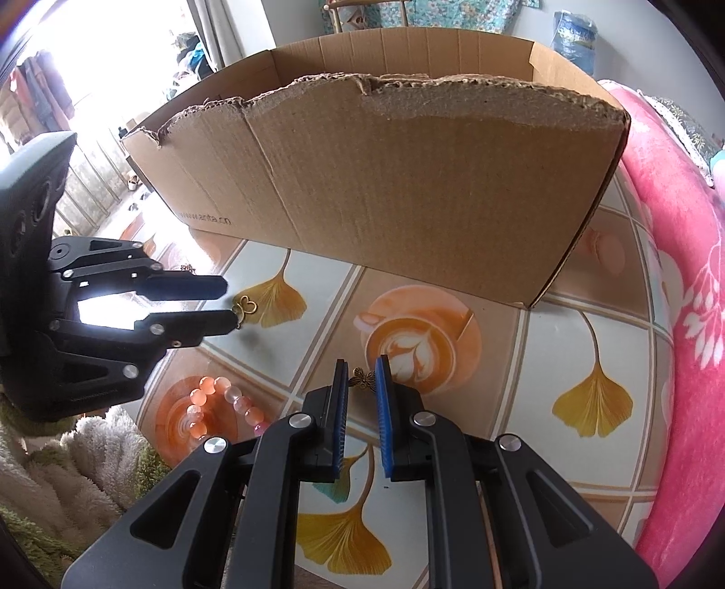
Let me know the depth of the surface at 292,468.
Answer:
6.1 centimeters.
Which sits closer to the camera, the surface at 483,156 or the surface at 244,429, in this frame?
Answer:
The surface at 483,156.
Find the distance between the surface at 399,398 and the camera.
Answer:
9.2 centimeters.
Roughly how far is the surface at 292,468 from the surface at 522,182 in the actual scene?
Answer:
10.9 centimeters.
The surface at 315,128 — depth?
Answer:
8.8 centimeters.
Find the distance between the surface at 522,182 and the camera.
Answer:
7.4 centimeters.
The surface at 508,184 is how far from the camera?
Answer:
7.8 centimeters.
